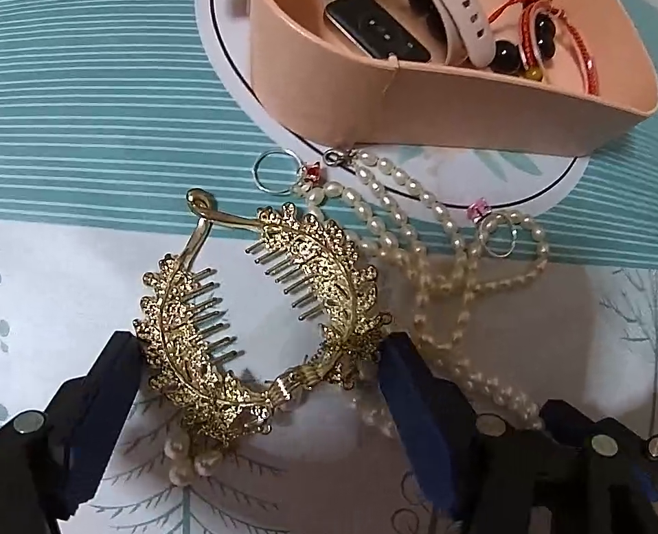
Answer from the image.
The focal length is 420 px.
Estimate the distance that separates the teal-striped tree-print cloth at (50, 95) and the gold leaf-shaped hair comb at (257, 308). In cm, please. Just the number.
11.1
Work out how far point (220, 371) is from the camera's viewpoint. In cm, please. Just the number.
11.9
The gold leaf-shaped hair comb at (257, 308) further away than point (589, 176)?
nope
